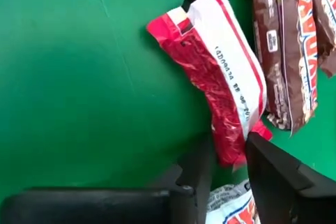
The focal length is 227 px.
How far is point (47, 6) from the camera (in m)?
0.07
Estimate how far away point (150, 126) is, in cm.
9.7
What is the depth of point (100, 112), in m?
0.09
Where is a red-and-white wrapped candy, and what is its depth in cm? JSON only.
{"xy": [216, 85], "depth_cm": 9.1}
